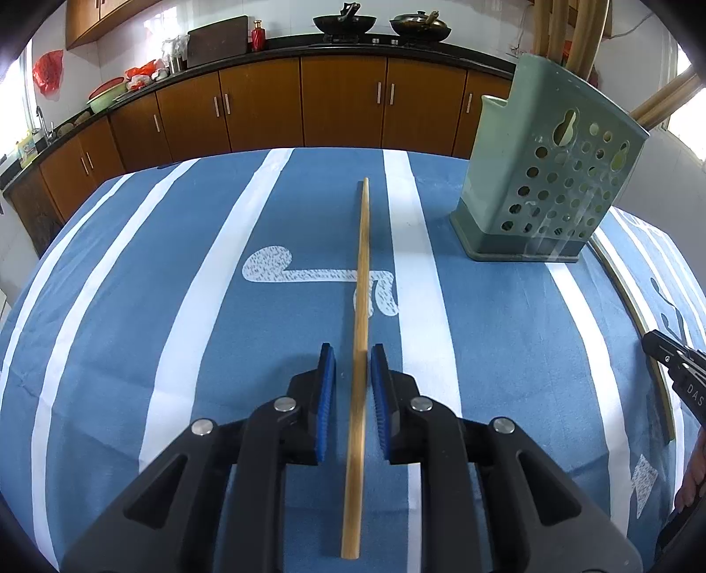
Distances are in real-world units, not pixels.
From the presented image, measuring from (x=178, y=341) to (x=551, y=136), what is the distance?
0.237 metres

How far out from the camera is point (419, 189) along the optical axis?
23.2cm

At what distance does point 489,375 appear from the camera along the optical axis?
12.3 centimetres

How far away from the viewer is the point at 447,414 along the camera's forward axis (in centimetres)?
7.1

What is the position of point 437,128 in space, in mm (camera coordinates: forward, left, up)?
(1104, -416, 768)

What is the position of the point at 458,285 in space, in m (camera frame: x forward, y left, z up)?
(0.161, -0.067, 0.001)

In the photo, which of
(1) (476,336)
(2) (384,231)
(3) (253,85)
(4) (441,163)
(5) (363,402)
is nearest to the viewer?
(5) (363,402)

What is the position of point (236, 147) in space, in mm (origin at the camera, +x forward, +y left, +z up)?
(1133, 576, 696)

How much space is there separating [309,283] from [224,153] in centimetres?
134.8

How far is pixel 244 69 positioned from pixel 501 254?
127.3 cm

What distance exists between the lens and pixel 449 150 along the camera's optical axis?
119.5cm

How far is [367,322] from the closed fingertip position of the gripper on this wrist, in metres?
0.021

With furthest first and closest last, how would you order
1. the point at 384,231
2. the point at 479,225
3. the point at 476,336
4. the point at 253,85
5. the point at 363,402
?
1. the point at 253,85
2. the point at 384,231
3. the point at 479,225
4. the point at 476,336
5. the point at 363,402

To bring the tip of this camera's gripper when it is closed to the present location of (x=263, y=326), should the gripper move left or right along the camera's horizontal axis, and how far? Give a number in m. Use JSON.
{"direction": "left", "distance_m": 0.047}

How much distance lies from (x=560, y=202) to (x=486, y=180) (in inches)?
2.24

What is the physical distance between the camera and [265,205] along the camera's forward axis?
20.9cm

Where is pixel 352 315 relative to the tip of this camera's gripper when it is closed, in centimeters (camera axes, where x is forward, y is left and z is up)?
(1.5, 0.0, 2.0)

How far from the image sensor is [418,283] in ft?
0.528

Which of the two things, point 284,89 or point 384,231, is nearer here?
point 384,231

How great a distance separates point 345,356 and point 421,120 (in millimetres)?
1294

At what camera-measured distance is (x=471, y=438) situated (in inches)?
2.63

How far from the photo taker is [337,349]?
132 millimetres

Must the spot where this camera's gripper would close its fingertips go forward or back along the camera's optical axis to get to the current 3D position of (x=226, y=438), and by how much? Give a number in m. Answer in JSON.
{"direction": "back", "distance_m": 0.066}

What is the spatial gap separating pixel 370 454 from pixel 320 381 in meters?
0.044

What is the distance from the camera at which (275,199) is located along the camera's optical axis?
21.5 centimetres

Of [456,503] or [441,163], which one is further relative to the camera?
[441,163]

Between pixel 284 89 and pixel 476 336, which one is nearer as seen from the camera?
pixel 476 336
